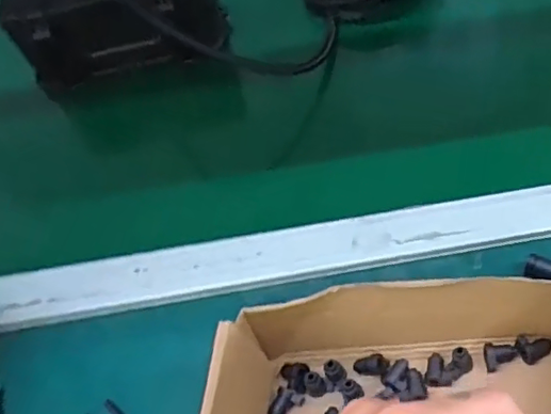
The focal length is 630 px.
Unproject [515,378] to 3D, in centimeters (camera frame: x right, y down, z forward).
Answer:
(14.4, 10.3, 35.5)

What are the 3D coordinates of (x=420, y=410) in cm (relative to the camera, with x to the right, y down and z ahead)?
(4.5, 6.4, 19.1)

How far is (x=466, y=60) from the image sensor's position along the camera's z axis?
0.68 m

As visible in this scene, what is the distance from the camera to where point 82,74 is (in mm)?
626

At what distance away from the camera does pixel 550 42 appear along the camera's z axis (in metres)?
0.70

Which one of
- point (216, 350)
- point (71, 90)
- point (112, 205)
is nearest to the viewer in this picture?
point (216, 350)

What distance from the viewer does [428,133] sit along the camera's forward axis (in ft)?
2.33

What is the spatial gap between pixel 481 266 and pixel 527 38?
0.39 m

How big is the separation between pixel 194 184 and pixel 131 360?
31.6 centimetres

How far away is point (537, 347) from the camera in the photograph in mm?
358

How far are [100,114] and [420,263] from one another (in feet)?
1.21

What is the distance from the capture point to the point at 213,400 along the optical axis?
1.101 ft

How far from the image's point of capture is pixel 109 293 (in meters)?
0.48

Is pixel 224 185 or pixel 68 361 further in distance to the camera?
pixel 224 185

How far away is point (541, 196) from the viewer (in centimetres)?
43.6

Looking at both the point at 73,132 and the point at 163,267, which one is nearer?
the point at 163,267

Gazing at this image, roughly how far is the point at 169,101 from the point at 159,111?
0.051 feet

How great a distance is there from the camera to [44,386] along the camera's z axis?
0.45 meters

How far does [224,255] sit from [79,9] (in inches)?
9.87

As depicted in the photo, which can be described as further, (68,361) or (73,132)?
(73,132)

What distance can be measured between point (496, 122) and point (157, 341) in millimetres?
468

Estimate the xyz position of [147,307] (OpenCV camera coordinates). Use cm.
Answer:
(-8.5, 7.2, 47.6)

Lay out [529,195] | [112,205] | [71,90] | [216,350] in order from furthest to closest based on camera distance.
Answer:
[112,205], [71,90], [529,195], [216,350]
